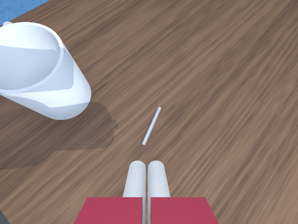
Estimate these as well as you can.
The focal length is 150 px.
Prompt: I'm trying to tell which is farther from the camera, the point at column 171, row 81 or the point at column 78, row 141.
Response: The point at column 171, row 81

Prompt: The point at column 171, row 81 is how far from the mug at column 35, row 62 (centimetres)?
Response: 18.3 cm

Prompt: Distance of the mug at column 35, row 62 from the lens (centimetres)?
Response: 18.0 cm

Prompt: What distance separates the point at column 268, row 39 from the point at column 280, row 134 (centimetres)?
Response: 18.0 cm

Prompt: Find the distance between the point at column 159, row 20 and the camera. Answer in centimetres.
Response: 26.7 cm

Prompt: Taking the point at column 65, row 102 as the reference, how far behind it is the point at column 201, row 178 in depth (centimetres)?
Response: 2.9 cm

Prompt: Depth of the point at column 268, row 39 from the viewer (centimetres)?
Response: 27.6 cm

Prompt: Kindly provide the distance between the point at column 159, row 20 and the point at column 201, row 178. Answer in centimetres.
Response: 26.9 cm

